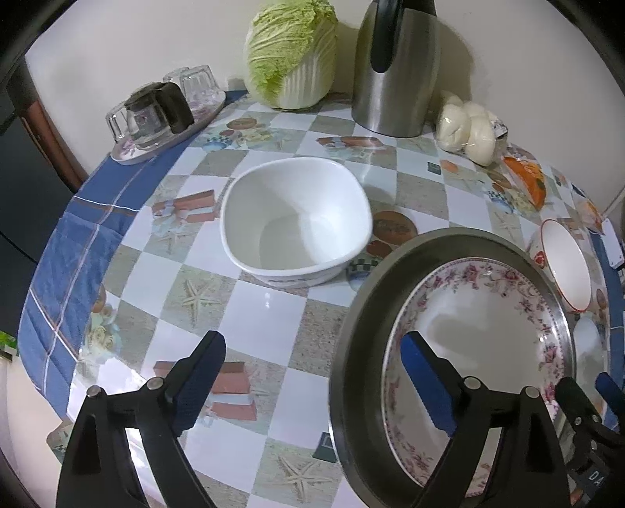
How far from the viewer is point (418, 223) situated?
235 mm

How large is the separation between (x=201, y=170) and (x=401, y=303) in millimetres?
294

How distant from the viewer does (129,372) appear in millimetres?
170

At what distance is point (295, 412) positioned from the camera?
0.530 feet

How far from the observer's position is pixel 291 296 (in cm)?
20.6

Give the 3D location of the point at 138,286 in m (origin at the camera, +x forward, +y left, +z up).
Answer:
(0.210, 0.186, -0.019)

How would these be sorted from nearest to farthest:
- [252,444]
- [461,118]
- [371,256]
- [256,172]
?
[252,444] → [256,172] → [371,256] → [461,118]

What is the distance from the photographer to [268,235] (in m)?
0.231

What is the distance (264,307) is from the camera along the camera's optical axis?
0.201 m

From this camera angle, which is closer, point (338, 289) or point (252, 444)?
point (252, 444)

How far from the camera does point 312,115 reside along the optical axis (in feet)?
1.121

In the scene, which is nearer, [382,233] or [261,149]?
[382,233]

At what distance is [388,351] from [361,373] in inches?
0.79

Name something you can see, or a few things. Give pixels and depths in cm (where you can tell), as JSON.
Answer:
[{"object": "square white bowl", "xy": [296, 219], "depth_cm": 23.8}, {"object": "cabbage", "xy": [292, 55]}, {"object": "round steel tray", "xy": [363, 313], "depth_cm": 13.9}, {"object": "floral plate", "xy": [480, 313], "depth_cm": 16.3}]

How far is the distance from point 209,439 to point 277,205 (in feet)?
0.732

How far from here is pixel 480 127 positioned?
239 millimetres

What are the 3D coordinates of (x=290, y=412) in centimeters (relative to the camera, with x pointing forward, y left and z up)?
(16.2, 1.7, -11.1)

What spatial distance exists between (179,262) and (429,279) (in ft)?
0.752
